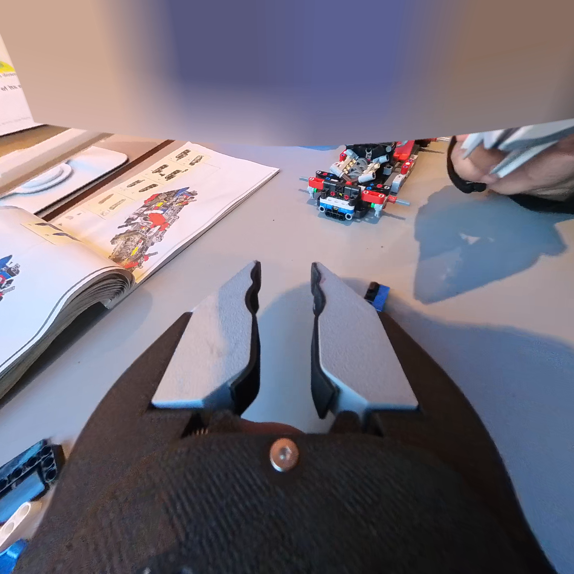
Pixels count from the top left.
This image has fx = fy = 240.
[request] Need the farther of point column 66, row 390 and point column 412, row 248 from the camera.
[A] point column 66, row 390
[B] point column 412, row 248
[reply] B
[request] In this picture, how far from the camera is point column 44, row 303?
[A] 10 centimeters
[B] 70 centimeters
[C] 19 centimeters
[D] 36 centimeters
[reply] C
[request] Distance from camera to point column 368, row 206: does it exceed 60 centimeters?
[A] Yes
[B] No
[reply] B
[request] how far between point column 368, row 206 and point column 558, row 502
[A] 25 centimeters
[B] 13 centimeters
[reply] A
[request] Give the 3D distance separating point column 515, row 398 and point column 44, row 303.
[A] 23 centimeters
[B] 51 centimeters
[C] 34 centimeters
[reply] C
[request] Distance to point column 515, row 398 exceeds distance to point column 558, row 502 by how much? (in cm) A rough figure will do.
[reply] 3 centimeters
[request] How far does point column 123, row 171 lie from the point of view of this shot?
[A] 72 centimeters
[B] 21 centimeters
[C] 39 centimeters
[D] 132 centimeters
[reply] C
